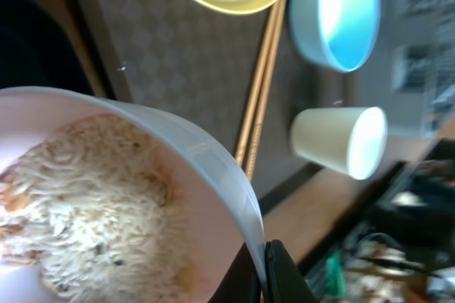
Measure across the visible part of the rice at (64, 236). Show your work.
Physical size ~ 6.8 cm
Edge pixels: (6, 260), (173, 193)
Size in pixels = sqrt((173 - 6)**2 + (260 - 193)**2) = 180 px
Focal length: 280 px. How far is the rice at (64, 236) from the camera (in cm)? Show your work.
Distance from the camera = focal length * physical size / size in pixels = 280 * 6.8 / 180 = 10.6 cm
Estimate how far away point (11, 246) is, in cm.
10.6
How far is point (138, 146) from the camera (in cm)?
10.8
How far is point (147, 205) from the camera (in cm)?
11.7
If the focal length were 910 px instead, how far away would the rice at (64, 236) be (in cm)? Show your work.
Distance from the camera = focal length * physical size / size in pixels = 910 * 6.8 / 180 = 34.4 cm
